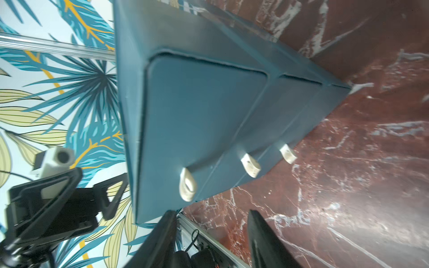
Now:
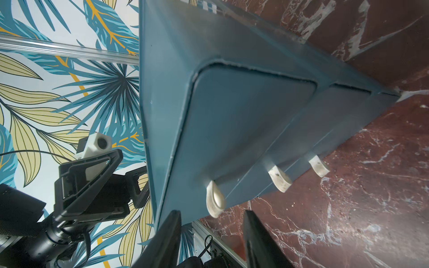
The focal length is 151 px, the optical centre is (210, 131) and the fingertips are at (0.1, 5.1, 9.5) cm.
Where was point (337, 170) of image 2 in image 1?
[305, 157]
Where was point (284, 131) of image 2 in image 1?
[246, 119]
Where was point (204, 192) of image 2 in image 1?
[177, 179]
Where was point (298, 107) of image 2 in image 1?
[253, 96]
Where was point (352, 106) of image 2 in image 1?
[307, 96]
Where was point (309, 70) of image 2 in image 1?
[260, 62]
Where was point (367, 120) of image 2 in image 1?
[326, 110]
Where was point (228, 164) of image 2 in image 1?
[197, 151]
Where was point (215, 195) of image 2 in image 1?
[187, 181]
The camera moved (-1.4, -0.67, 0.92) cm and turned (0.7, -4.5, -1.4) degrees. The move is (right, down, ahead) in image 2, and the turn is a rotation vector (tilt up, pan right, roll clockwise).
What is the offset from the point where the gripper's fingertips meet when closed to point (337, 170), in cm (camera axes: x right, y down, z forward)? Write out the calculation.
In image 1: (305, 157)
Lens distortion: small
Corrected for the turn = (305, 157) rotated by (-0.7, 4.5, 1.4) degrees = (322, 163)
Parallax in x = 322 - 337 = -15 px
Pixels from centre = 322 - 210 = 112 px
Depth = (focal length × move right - pixels from centre × move ahead) / parallax = (151 × (-1.4) - 112 × 0.92) / (-15) = (-211.4 - 103.04) / (-15) = -314.44 / (-15) = 21.0 cm
Right of the camera ≈ 17.7 cm
Down from the camera ≈ 5.0 cm
Offset = (right, down, depth) - fingertips = (17.7, 5.0, 21.0) - (0.1, 5.1, 9.5) = (17.6, -0.1, 11.5) cm
Between the fingers? no
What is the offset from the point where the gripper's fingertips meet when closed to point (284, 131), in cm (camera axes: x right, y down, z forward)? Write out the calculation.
In image 1: (246, 119)
Lens distortion: small
Corrected for the turn = (246, 119) rotated by (-0.7, 4.5, 1.4) degrees = (259, 122)
Parallax in x = 259 - 284 = -25 px
Pixels from centre = 259 - 210 = 49 px
Depth = (focal length × move right - pixels from centre × move ahead) / parallax = (151 × (-1.4) - 49 × 0.92) / (-25) = (-211.4 - 45.08) / (-25) = -256.48 / (-25) = 10.3 cm
Right of the camera = (x - centre x) × depth / focal length = (284 - 210) × 10.3 / 151 = 5.0 cm
Down from the camera = (y - centre y) × depth / focal length = (131 - 131) × 10.3 / 151 = 0.0 cm
Offset = (right, down, depth) - fingertips = (5.0, 0.0, 10.3) - (0.1, 5.1, 9.5) = (4.9, -5.1, 0.8) cm
Between the fingers? no
